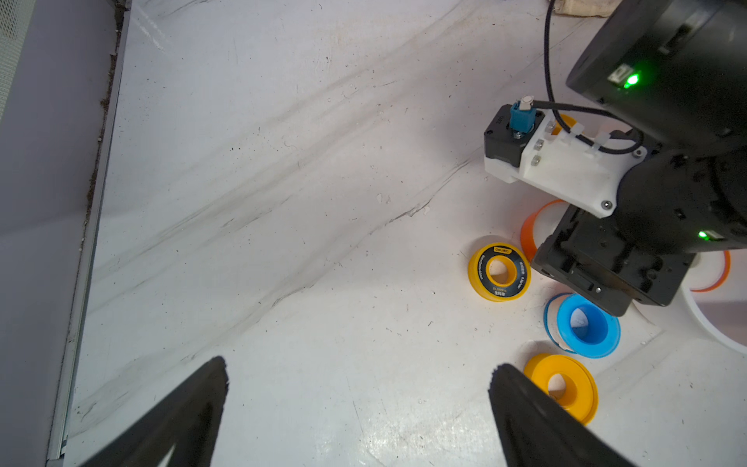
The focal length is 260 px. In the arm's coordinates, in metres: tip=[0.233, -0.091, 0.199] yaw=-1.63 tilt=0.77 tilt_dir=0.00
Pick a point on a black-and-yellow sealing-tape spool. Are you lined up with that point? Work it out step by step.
Black-and-yellow sealing-tape spool: at (496, 290)
Where the gripper would land, going straight down: (378, 339)
Offset right in the image ≈ 0.116 m
Offset up in the image ≈ 0.043 m
Image right, in the arm's axes = (cos(yaw), sin(yaw)) = (cos(-1.63), sin(-1.63)) = (-0.059, -0.998)
Image up, in the arm's axes = (-sin(yaw), cos(yaw)) = (0.998, -0.059)
Move = offset right × image right + offset up × image up = 0.116 × (-0.059, -0.998) + 0.043 × (0.998, -0.059) = (0.036, -0.118) m
Goal = tip + move = (0.233, -0.091) + (0.036, -0.118) = (0.269, -0.209) m
Distance to move = √(0.036² + (-0.118)²) = 0.123 m
Lined up (within 0.02 m)? 0.123 ≥ 0.02, so no
